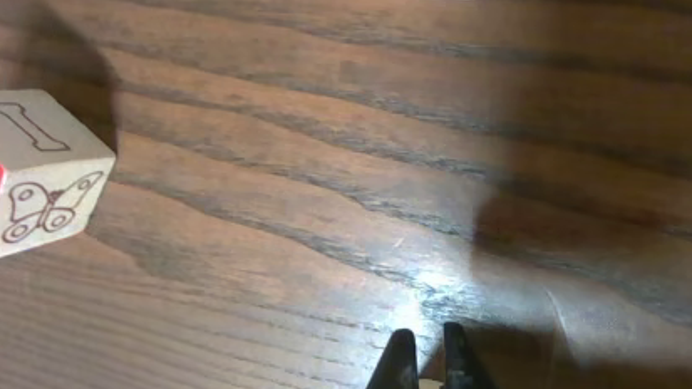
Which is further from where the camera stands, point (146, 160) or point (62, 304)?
point (62, 304)

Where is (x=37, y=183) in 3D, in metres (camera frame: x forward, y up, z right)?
(0.134, 0.003, -0.070)

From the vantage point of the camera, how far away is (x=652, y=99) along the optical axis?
0.09m

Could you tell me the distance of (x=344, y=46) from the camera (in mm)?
118

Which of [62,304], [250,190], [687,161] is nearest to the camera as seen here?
[687,161]

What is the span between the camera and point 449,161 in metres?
0.11

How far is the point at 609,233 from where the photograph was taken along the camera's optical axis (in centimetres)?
10.2

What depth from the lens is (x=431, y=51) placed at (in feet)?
0.36

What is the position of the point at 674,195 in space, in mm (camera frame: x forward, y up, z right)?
(95, 0, 62)

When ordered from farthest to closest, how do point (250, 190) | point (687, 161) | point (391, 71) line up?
point (250, 190), point (391, 71), point (687, 161)

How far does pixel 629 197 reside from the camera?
0.324 feet

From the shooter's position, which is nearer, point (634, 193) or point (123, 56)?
point (634, 193)

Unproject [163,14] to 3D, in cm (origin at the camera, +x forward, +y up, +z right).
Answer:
(13.6, 4.4, -4.4)

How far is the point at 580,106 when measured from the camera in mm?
99

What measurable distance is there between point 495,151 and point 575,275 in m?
0.03

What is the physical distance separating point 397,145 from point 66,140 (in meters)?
0.09

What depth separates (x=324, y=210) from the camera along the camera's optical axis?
0.13 m

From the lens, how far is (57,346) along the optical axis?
0.18 metres

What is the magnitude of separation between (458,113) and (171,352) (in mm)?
104

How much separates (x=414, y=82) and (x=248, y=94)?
0.134 ft

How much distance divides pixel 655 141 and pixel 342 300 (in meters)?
0.08

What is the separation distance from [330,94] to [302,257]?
3.9 centimetres

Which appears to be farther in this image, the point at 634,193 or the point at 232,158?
the point at 232,158
